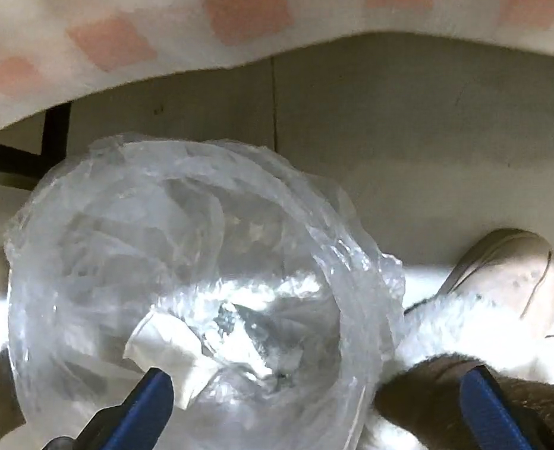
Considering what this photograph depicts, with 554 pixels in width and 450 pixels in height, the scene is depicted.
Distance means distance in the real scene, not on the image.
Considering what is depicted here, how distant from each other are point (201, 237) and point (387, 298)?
0.174 m

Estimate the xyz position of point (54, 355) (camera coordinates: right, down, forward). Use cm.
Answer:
(-18.2, 9.7, 24.2)

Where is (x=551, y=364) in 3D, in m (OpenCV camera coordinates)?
(0.304, 0.148, 0.301)

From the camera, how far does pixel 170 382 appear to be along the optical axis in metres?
0.109

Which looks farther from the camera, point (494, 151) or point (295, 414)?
point (494, 151)

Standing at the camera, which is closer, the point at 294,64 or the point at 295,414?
the point at 295,414

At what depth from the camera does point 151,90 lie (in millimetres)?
404

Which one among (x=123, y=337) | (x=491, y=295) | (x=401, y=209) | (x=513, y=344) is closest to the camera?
(x=513, y=344)

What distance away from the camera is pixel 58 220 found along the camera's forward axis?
227 millimetres

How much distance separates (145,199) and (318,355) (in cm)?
19.6

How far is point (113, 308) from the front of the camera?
1.011 ft

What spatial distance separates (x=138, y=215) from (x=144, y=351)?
13.1 centimetres

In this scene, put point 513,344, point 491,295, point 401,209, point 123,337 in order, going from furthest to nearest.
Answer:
point 401,209, point 123,337, point 491,295, point 513,344

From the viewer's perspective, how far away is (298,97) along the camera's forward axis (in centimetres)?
37.8

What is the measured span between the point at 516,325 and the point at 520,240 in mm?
94

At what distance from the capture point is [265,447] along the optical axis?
25.7cm

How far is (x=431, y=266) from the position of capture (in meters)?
0.338

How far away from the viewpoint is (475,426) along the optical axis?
89 millimetres

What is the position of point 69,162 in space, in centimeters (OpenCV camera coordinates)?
(-13.4, -4.4, 20.7)

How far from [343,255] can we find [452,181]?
9.02 inches

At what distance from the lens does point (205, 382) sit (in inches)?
12.38

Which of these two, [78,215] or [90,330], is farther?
[90,330]

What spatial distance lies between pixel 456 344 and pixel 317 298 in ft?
0.392
